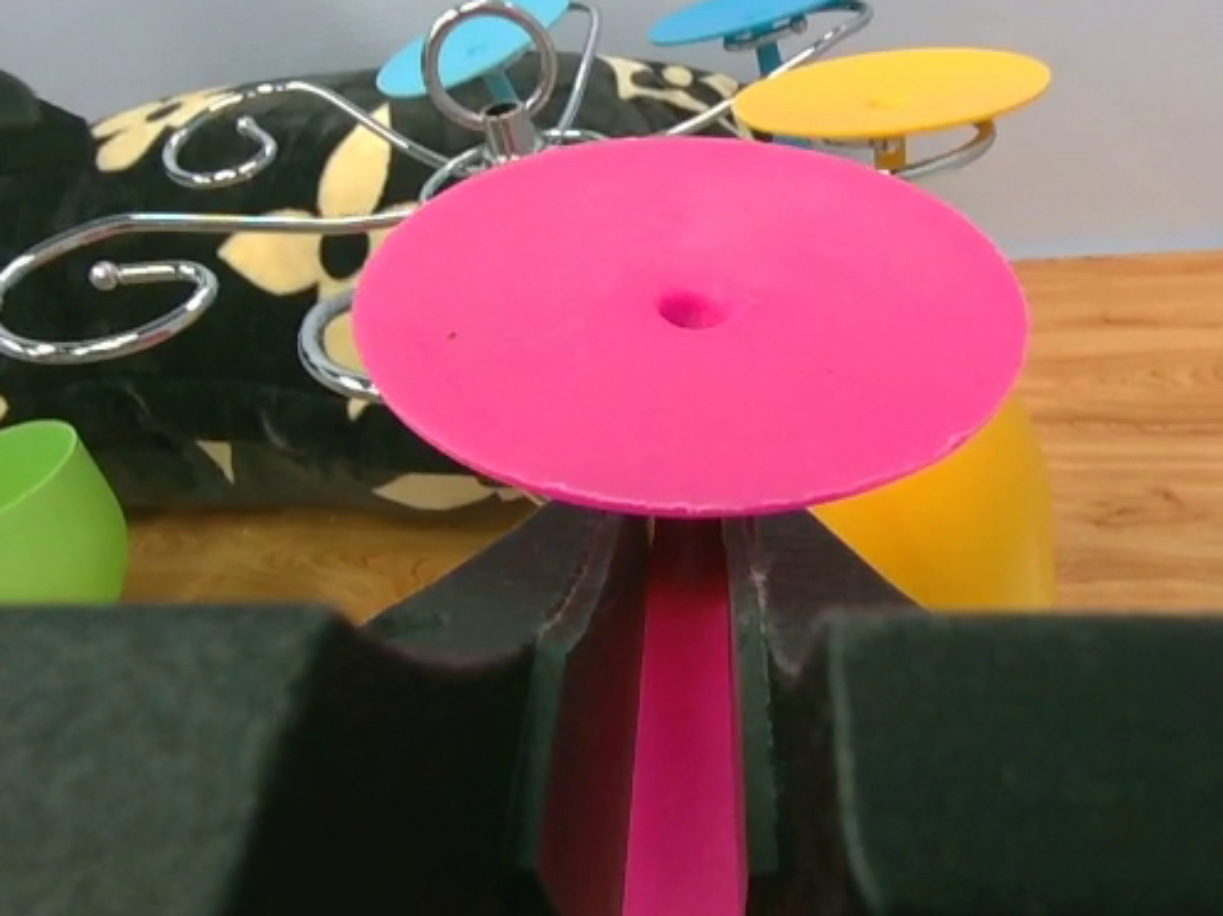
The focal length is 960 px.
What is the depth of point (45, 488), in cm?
46.3
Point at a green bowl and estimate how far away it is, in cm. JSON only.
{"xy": [35, 510], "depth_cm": 45.9}
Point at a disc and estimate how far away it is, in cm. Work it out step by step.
Pixel: (631, 326)
Edge pixels: (355, 327), (1024, 327)
Size in pixels = 1024 - 355 = 669 px
True size ≈ 7.0 cm
Depth = focal length · true size / size in pixels = 960 · 7.0 / 669 = 10.0 cm
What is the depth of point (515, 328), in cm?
10.2
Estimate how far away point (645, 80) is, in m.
0.639
